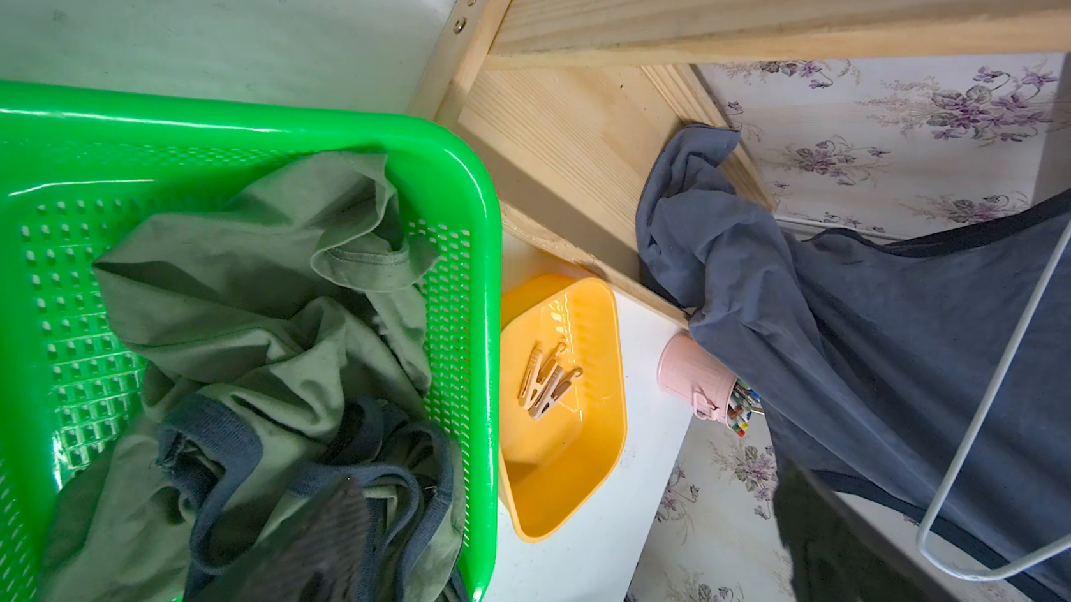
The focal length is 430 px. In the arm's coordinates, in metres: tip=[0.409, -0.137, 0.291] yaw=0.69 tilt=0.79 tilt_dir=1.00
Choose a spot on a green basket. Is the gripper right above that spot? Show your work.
Green basket: at (69, 371)
Going straight down, the gripper lands at: (301, 263)
Error right in the image ≈ -0.108 m
Error up in the image ≈ -0.041 m
Image right, in the arm's axes = (cos(yaw), sin(yaw)) = (cos(0.69), sin(0.69)) = (0.771, 0.637)
Image up, in the arm's axes = (-sin(yaw), cos(yaw)) = (-0.637, 0.771)
Move = error right × image right + error up × image up = -0.108 × (0.771, 0.637) + (-0.041) × (-0.637, 0.771) = (-0.057, -0.100) m
Target = tip + move = (0.409, -0.137) + (-0.057, -0.100) = (0.352, -0.237) m
Length of the move = √((-0.057)² + (-0.100)²) = 0.115 m
Lined up (within 0.02 m)? 0.115 ≥ 0.02, so no
